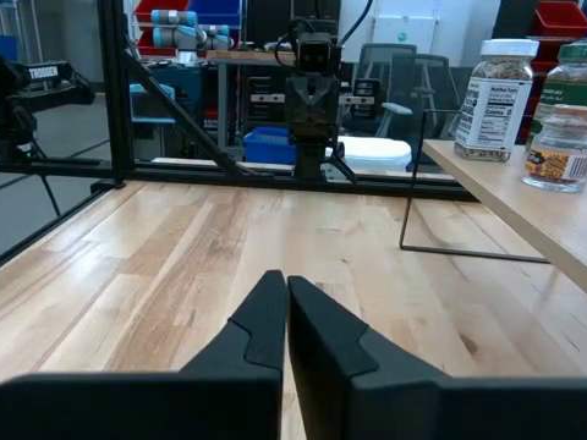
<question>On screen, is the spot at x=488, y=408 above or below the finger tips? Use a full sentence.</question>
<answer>In the picture, the spot at x=488, y=408 is below the finger tips.</answer>
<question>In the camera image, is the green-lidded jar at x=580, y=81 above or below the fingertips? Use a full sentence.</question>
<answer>The green-lidded jar at x=580, y=81 appears above the fingertips in the camera image.</answer>
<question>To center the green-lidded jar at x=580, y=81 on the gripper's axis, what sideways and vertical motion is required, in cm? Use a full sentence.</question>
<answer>To line the gripper up with the green-lidded jar at x=580, y=81 in its own frame, it should move 30.6 centimetres right and 5.1 centimetres up.</answer>
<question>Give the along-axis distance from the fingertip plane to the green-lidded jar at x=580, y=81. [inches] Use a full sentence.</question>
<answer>The axial distance from the jaws to the green-lidded jar at x=580, y=81 is 12.0 inches.</answer>
